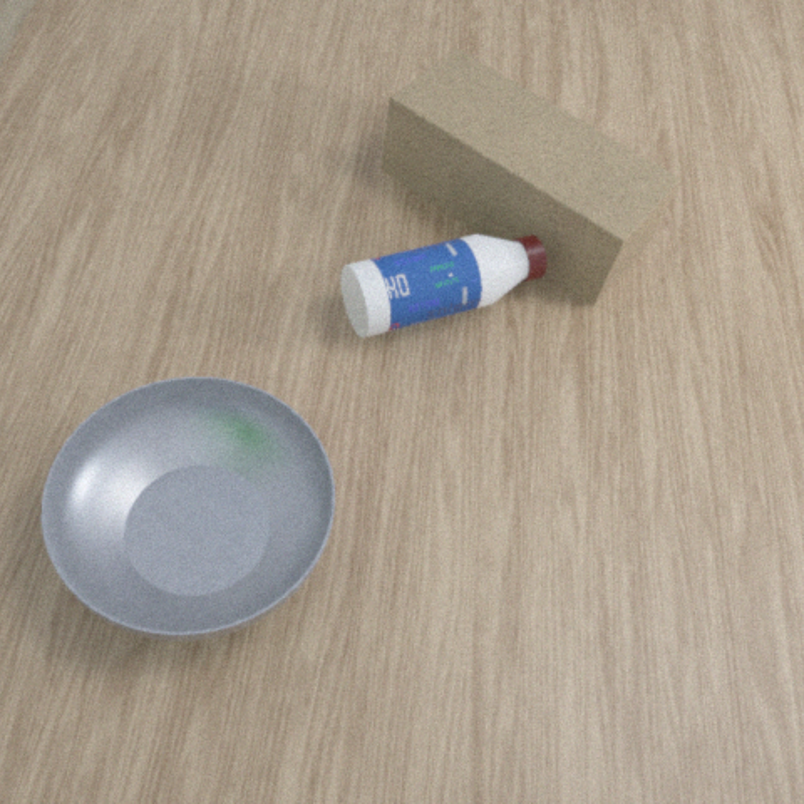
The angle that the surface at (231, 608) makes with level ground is 32 degrees.
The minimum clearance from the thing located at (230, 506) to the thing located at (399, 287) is 8.6cm.
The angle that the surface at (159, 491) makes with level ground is 0 degrees.
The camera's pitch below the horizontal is 56 degrees.
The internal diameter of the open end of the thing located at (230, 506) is 14.6cm.
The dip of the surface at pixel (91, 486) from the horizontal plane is 39 degrees.
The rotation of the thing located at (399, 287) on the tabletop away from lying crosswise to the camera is 23 degrees.
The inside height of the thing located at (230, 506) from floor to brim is 4.0cm.
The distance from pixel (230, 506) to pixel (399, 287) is 17.0cm.
